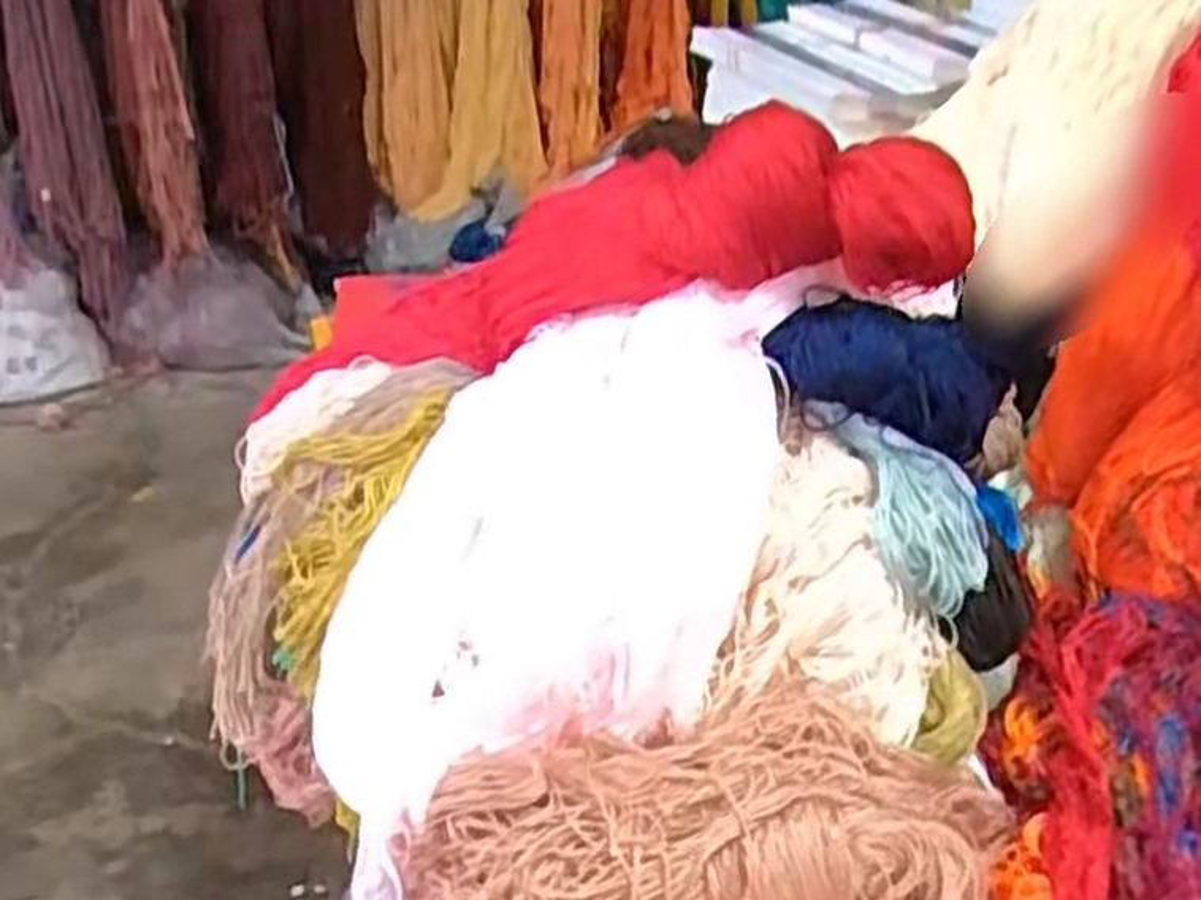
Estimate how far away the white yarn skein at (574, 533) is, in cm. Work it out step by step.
Edges: (775, 293), (362, 841)
Real span ≈ 30.8 cm
Span in the image = sqrt((775 - 362)^2 + (841 - 293)^2) = 686 px
Focal length ≈ 1250 px
Distance = focal length * real span / span in the image = 1250 * 30.8 / 686 = 56.1 cm
